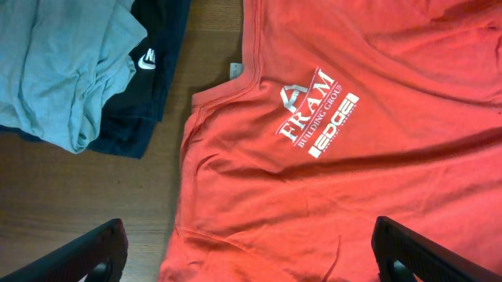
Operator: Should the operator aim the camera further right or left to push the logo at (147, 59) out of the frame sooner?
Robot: right
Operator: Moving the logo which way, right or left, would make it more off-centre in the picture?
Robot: left
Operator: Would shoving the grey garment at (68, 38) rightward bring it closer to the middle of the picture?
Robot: yes
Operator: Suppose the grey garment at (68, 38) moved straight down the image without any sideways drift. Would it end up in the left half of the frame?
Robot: yes
